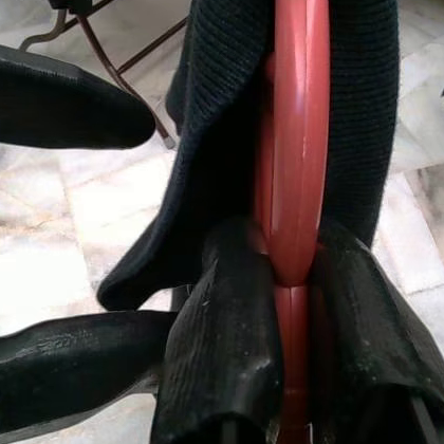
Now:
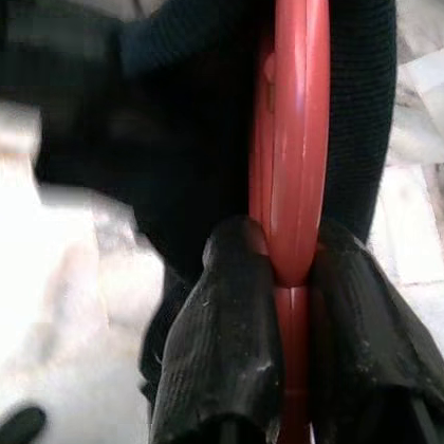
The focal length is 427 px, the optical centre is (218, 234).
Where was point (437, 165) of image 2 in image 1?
[419, 171]
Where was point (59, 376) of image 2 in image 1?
out of view
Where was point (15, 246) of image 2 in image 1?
[13, 315]
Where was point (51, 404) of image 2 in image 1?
out of view
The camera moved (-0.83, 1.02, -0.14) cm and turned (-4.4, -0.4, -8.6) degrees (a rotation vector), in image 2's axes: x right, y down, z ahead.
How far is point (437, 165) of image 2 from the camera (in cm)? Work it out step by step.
Match in image 1: (419, 171)
Lens distortion: small
Corrected for the turn = (419, 171) rotated by (4.4, 0.4, 8.6) degrees = (435, 169)
Shift in y = 169 - 165 = 4 px, too small to triangulate
Depth by eye ≈ 111.5 cm
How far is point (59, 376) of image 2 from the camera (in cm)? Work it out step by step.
Match in image 1: out of view, so can't triangulate
Depth by eye ≈ 77.6 cm
